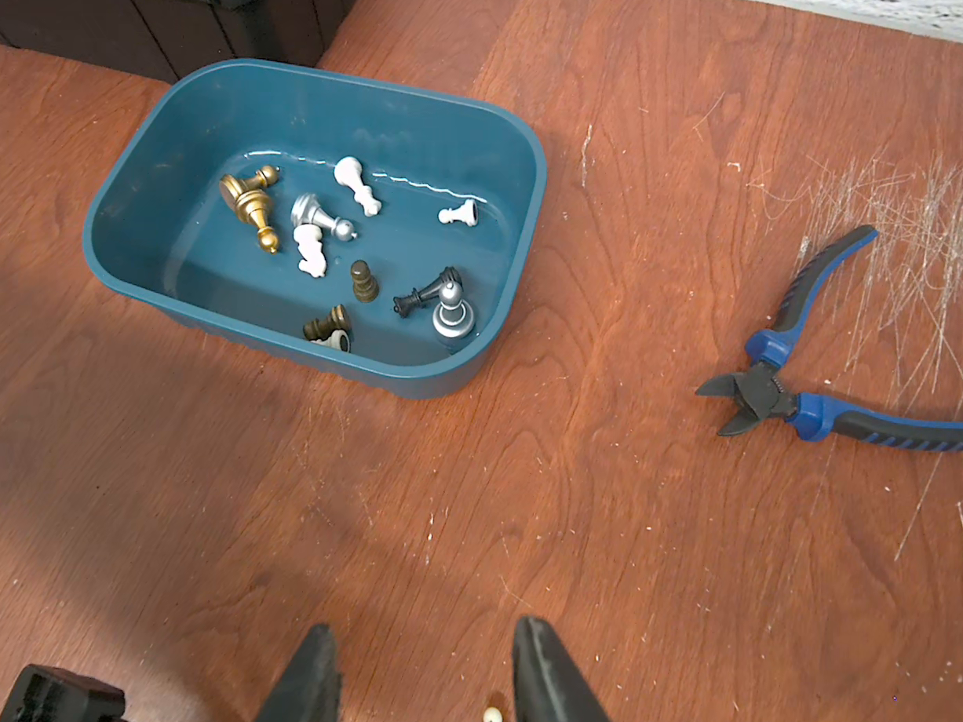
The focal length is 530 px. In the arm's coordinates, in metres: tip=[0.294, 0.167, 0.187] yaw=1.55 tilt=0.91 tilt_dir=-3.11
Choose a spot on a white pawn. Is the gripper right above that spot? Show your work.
White pawn: pixel (350, 170)
Spot straight below the gripper: (461, 635)
Offset right in the image ~ -0.071 m
Offset up in the image ~ 0.260 m
Image right, in the arm's axes = (cos(yaw), sin(yaw)) = (cos(1.55), sin(1.55)) = (0.021, 1.000)
Image up, in the arm's axes = (-sin(yaw), cos(yaw)) = (-1.000, 0.021)
Move = offset right * image right + offset up * image up = -0.071 * (0.021, 1.000) + 0.260 * (-1.000, 0.021) = (-0.261, -0.066) m
Target = tip + move = (0.294, 0.167) + (-0.261, -0.066) = (0.033, 0.101) m
Length of the move = sqrt((-0.261)**2 + (-0.066)**2) = 0.269 m
Lined up (within 0.02 m)? 0.269 >= 0.02, so no
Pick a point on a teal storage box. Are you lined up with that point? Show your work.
Teal storage box: pixel (250, 114)
Spot straight below the gripper: (461, 635)
Offset right in the image ~ -0.140 m
Offset up in the image ~ 0.298 m
Image right, in the arm's axes = (cos(yaw), sin(yaw)) = (cos(1.55), sin(1.55)) = (0.021, 1.000)
Image up, in the arm's axes = (-sin(yaw), cos(yaw)) = (-1.000, 0.021)
Move = offset right * image right + offset up * image up = -0.140 * (0.021, 1.000) + 0.298 * (-1.000, 0.021) = (-0.301, -0.134) m
Target = tip + move = (0.294, 0.167) + (-0.301, -0.134) = (-0.007, 0.033) m
Length of the move = sqrt((-0.301)**2 + (-0.134)**2) = 0.329 m
Lined up (within 0.02 m)? 0.329 >= 0.02, so no
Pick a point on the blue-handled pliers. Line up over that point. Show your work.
Blue-handled pliers: pixel (821, 415)
Spot straight below the gripper: (461, 635)
Offset right in the image ~ 0.178 m
Offset up in the image ~ 0.092 m
Image right, in the arm's axes = (cos(yaw), sin(yaw)) = (cos(1.55), sin(1.55)) = (0.021, 1.000)
Image up, in the arm's axes = (-sin(yaw), cos(yaw)) = (-1.000, 0.021)
Move = offset right * image right + offset up * image up = 0.178 * (0.021, 1.000) + 0.092 * (-1.000, 0.021) = (-0.088, 0.180) m
Target = tip + move = (0.294, 0.167) + (-0.088, 0.180) = (0.206, 0.347) m
Length of the move = sqrt((-0.088)**2 + 0.180**2) = 0.200 m
Lined up already (within 0.02 m)? 0.200 >= 0.02, so no
